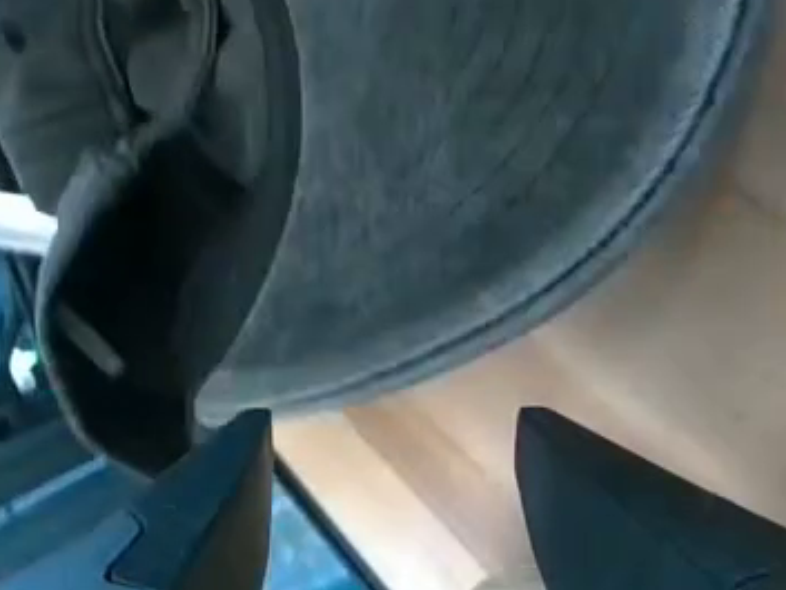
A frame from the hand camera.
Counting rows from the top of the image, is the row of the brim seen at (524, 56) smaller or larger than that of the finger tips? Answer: smaller
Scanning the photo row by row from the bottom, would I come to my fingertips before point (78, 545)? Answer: no
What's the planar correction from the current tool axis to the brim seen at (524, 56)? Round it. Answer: right: 1cm and up: 6cm
